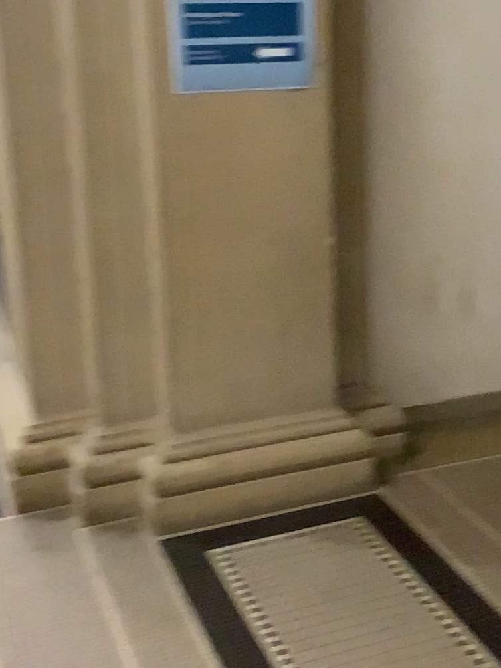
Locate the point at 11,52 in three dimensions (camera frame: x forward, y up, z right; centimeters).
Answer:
(319, 84, -71)

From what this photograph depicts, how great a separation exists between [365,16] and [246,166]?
72 centimetres

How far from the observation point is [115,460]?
3.36 meters

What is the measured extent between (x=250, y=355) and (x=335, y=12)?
1109 millimetres

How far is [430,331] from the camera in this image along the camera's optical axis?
380 centimetres

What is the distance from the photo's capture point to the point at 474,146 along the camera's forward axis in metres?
3.66

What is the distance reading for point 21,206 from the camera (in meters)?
3.32

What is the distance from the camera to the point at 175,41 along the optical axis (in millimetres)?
2950

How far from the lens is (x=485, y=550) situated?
3.03 meters

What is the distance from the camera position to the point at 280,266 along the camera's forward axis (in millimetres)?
3250

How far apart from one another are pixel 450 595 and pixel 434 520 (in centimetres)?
43

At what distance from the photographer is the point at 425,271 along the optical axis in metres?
3.73

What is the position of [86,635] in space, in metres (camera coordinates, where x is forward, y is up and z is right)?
(2.76, -0.75, -0.41)

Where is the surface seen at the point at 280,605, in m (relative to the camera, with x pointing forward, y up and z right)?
(2.84, -0.71, 0.08)

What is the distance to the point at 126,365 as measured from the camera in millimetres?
3345

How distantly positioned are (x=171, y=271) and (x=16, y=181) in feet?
1.91
